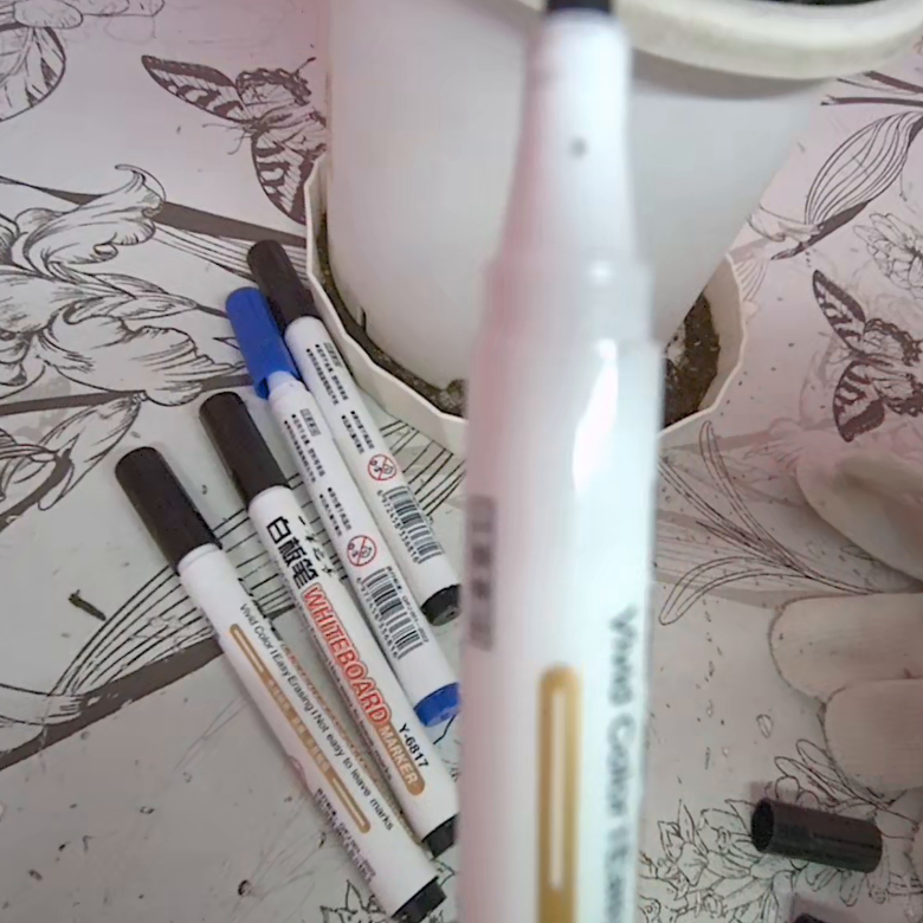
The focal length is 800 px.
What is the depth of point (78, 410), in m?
0.233
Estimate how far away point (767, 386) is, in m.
0.319
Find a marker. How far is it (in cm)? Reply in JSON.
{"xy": [404, 879], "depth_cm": 18.4}
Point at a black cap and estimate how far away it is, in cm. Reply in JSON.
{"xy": [150, 485], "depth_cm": 21.5}
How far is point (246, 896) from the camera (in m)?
0.186
